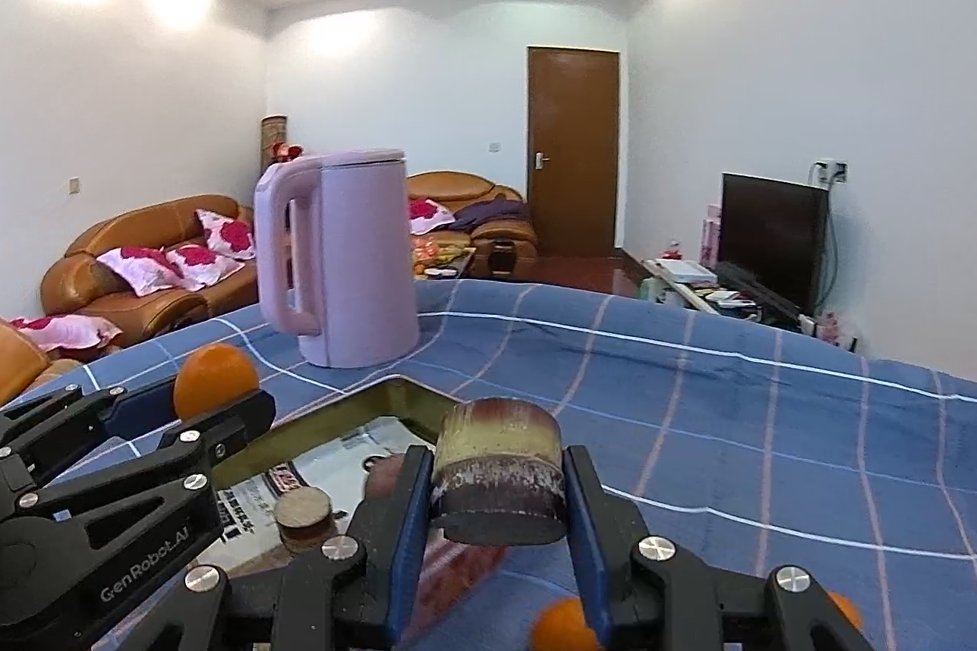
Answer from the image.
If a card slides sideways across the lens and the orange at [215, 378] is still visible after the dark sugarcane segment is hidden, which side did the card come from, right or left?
right
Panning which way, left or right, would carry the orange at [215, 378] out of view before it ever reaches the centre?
right
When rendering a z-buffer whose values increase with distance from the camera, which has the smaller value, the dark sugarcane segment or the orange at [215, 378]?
the dark sugarcane segment
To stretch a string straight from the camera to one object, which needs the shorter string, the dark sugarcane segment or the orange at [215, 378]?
the dark sugarcane segment
